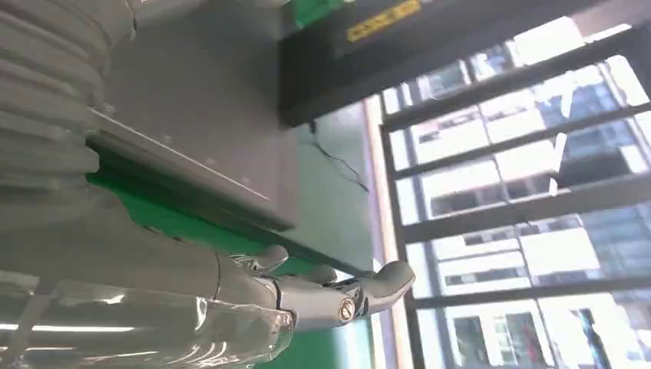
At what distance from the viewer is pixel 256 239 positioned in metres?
0.461

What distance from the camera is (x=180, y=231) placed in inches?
14.66

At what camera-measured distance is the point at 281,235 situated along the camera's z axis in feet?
1.539
